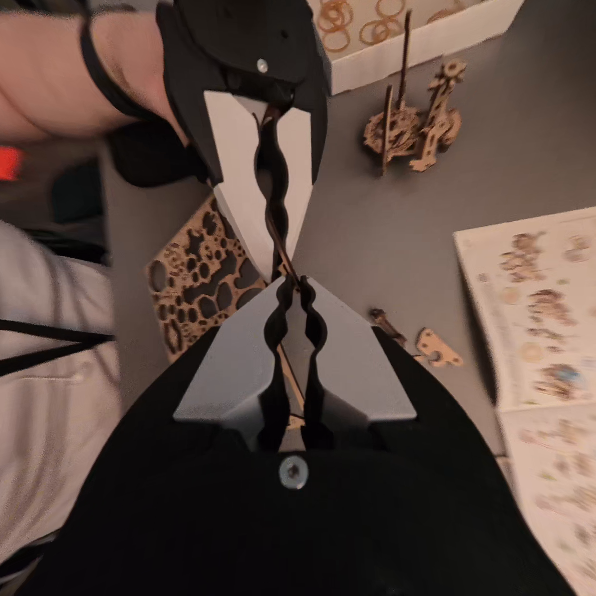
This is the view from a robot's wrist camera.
the spot at pixel 42,528/the spot at pixel 548,438 farther from lens = the spot at pixel 42,528
the spot at pixel 2,117 range from camera = 0.264 meters
the spot at pixel 109,17 camera range = 0.171 meters
3D distance between the spot at pixel 2,117 and the spot at pixel 109,17 = 0.205 meters
